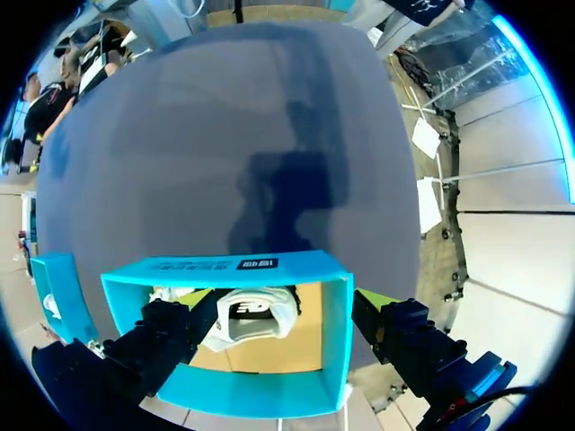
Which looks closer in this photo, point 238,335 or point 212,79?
point 238,335

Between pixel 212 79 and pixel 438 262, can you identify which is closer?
pixel 212 79

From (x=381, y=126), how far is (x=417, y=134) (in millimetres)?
1229

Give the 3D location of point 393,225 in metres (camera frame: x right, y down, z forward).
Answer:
(0.217, 0.013, 0.342)

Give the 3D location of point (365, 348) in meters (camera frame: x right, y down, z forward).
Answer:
(0.187, 0.305, 0.344)

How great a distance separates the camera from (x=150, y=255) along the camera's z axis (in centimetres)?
32.3

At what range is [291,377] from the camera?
31.9 cm

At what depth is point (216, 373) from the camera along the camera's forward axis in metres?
0.318

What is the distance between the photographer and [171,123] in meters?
0.318

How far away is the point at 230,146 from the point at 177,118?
156mm

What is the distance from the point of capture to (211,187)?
0.326 meters

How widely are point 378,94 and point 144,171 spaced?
55.8 cm

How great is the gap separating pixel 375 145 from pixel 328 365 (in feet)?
1.480

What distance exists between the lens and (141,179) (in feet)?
1.044

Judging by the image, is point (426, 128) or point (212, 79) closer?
point (212, 79)

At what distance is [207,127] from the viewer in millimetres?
323

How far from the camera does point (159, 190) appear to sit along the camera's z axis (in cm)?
32.1
